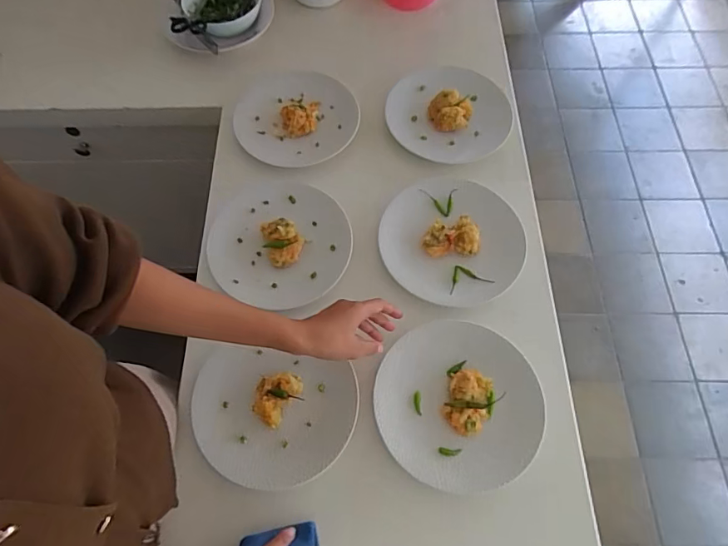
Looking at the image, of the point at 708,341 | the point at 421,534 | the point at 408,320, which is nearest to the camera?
the point at 421,534

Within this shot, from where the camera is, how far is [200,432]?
0.56m

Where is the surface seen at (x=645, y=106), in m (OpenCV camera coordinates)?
(1.151, -0.685, 2.007)

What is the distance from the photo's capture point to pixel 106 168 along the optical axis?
97.8cm

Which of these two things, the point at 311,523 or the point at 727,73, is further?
the point at 727,73

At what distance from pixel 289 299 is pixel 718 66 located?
2.40 meters

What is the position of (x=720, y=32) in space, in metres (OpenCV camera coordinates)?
(1.624, -1.101, 2.250)

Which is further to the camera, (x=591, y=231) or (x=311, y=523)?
(x=591, y=231)

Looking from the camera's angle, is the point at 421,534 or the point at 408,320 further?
the point at 408,320

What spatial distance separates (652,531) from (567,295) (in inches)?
26.34

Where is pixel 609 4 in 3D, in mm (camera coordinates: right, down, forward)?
(1182, -1297, 2354)

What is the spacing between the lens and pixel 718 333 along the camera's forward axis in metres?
1.53

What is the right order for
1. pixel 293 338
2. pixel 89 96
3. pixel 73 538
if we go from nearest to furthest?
pixel 73 538, pixel 293 338, pixel 89 96

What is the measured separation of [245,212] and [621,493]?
127.1cm

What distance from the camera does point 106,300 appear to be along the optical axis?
0.38 meters

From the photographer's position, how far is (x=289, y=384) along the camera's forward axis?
587 millimetres

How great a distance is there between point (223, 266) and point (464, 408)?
37.9cm

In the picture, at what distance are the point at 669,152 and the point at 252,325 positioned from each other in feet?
6.45

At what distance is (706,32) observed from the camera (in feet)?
7.35

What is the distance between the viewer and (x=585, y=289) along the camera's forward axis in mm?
1564

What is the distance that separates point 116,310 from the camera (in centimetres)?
38.6

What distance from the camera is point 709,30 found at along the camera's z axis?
7.375 ft

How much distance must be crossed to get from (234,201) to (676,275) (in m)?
1.52
